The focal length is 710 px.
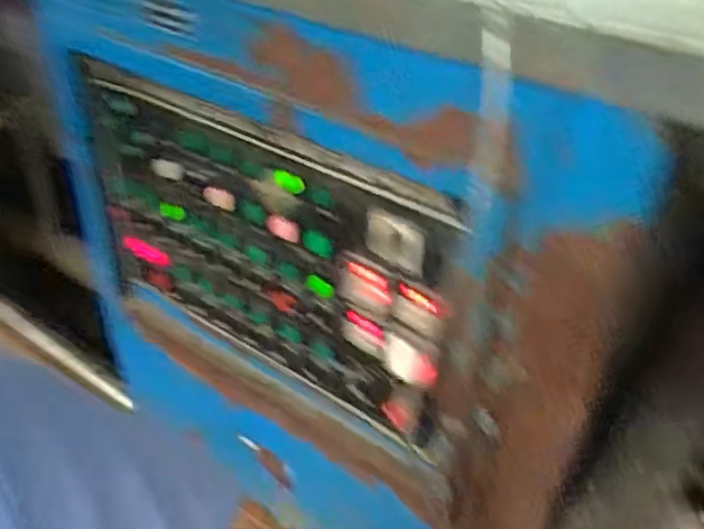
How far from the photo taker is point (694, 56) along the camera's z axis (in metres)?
0.465

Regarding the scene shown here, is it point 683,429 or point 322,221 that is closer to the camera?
point 322,221

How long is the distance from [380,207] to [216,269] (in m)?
0.318

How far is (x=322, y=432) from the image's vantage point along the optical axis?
1.012 meters

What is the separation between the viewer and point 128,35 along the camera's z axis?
80.8 centimetres

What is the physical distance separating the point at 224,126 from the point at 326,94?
0.174 meters

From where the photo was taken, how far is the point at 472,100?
0.575 metres

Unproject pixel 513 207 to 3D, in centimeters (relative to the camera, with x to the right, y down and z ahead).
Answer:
(14.5, -5.1, 63.8)

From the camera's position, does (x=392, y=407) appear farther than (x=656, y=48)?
Yes

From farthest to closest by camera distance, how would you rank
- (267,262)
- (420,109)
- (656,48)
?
(267,262) > (420,109) > (656,48)

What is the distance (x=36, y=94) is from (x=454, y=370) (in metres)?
1.266

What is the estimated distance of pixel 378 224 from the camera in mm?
742

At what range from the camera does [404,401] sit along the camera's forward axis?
0.825 meters

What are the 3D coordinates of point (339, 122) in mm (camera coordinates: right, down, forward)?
(-13, -139, 699)

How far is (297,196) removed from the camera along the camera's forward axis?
2.627 ft

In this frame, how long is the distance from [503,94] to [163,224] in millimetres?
579

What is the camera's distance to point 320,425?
1.007 m

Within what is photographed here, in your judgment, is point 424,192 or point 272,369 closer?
point 424,192

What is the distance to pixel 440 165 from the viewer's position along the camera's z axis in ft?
2.118

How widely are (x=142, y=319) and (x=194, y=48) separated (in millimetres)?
536

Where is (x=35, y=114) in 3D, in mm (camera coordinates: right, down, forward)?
(-727, -344, 1641)

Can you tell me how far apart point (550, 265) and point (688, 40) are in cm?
24.8

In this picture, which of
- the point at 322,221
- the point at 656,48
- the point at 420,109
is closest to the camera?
the point at 656,48
